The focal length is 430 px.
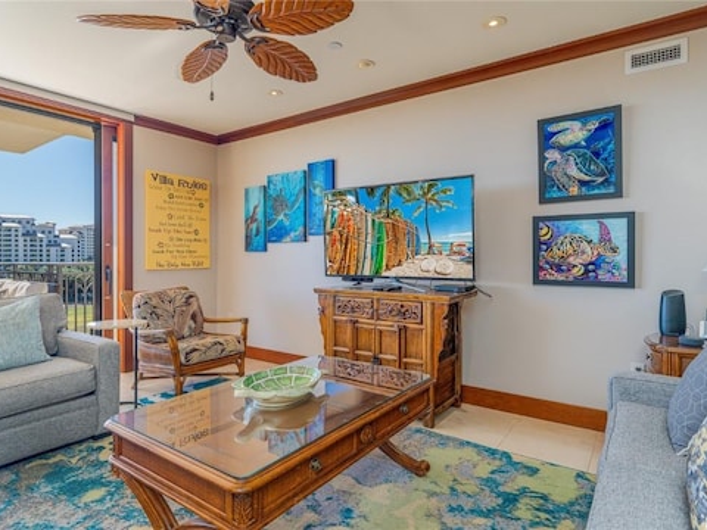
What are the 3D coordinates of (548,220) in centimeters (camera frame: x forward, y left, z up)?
(298, -132, 31)

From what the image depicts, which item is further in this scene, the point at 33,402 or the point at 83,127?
the point at 83,127

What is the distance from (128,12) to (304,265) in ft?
8.20

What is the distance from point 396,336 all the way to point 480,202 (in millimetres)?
1193

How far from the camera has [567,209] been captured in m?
2.94

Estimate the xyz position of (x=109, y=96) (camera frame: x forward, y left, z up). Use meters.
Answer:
(3.63, 2.11, 1.45)

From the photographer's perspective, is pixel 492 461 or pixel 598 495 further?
pixel 492 461

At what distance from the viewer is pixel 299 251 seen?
14.2 feet

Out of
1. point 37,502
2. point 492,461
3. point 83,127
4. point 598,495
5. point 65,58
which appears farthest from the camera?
point 83,127

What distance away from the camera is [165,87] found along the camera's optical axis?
3470 mm

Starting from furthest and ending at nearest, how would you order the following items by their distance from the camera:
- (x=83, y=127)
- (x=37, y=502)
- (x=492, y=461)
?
(x=83, y=127) → (x=492, y=461) → (x=37, y=502)

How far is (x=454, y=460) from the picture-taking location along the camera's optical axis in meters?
2.44

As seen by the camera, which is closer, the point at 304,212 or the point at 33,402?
the point at 33,402

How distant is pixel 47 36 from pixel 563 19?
313 centimetres

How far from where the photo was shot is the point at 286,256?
443 centimetres

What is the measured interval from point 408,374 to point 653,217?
5.90 feet

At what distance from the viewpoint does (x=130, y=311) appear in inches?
144

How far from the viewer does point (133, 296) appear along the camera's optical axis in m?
3.69

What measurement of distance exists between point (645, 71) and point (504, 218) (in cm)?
119

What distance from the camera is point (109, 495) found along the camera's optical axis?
203 cm

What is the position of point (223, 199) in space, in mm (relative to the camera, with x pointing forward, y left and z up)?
(4951, 1523, 762)

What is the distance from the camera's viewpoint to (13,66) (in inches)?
119

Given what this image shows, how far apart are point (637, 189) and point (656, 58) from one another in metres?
0.79
